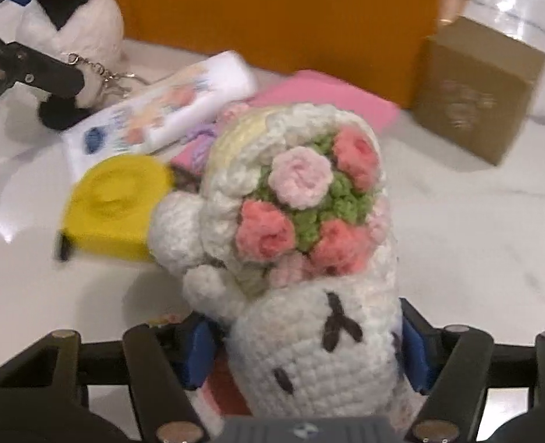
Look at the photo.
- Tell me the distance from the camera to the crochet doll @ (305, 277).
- approximately 10.1 cm
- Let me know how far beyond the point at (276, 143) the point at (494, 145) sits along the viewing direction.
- approximately 11.1 cm
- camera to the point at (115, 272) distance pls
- approximately 18.9 cm
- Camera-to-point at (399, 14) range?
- approximately 20.3 cm
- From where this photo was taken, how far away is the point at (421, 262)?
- approximately 18.4 cm
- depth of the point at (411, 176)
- approximately 21.6 cm
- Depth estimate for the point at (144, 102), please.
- approximately 23.3 cm
